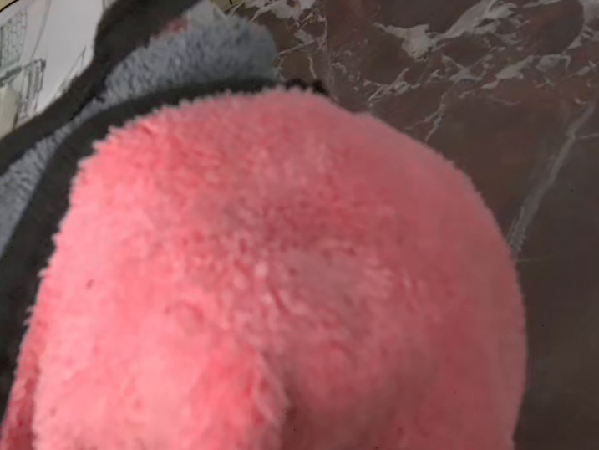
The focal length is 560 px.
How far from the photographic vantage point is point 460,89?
32.3 centimetres

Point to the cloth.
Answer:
(263,317)

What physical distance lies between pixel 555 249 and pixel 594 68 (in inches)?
3.29

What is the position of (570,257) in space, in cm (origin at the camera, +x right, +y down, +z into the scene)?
(10.9, 1.1, 27.5)

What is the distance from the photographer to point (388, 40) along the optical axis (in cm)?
35.4

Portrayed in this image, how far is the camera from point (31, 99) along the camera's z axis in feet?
0.574

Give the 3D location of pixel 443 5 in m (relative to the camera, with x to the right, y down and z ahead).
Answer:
(0.078, -0.118, 0.345)

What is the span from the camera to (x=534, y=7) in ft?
1.048

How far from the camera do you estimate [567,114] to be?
29.5cm

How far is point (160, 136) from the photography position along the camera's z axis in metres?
0.082

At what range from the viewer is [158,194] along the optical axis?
0.077 metres

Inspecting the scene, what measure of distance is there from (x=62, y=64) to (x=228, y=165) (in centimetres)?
11.9

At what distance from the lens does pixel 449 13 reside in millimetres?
342
